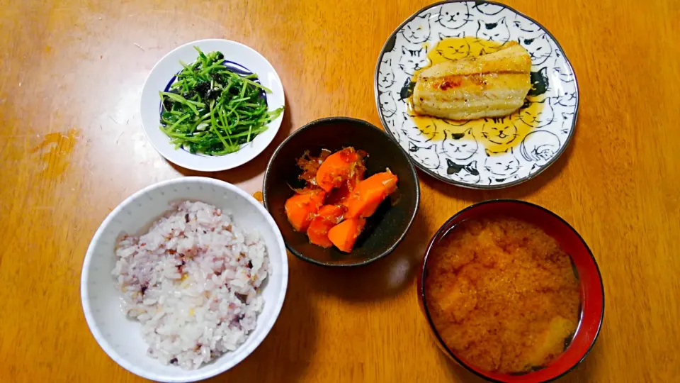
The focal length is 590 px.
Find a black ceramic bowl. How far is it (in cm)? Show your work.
Position in the image: (375, 162)
Edge pixels: (279, 147), (408, 229)
Span in pixels = sqrt((408 - 279)^2 + (229 - 147)^2) = 153 px
Physical span: about 10.0 cm
Depth = focal length * physical span / span in pixels = 590 * 10.0 / 153 = 38.6 cm
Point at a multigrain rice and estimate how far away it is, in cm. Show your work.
Position in the image: (192, 283)
Edge pixels: (188, 368), (196, 202)
Span in pixels = sqrt((196 - 188)^2 + (368 - 202)^2) = 166 px
Physical span: about 9.7 cm
Depth = focal length * physical span / span in pixels = 590 * 9.7 / 166 = 34.5 cm
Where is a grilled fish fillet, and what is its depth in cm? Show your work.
Position in the image: (475, 86)
Edge pixels: (413, 100), (530, 70)
Span in pixels = sqrt((530 - 413)^2 + (100 - 70)^2) = 121 px
Physical span: about 8.9 cm
Depth = focal length * physical span / span in pixels = 590 * 8.9 / 121 = 43.4 cm
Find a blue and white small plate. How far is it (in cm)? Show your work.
Position in the image: (235, 63)
Edge pixels: (144, 128), (278, 74)
Span in pixels = sqrt((278 - 144)^2 + (128 - 74)^2) = 144 px
Physical span: about 10.5 cm
Depth = focal length * physical span / span in pixels = 590 * 10.5 / 144 = 43.0 cm
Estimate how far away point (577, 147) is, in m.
0.43
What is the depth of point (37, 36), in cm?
44.7
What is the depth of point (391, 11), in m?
0.45
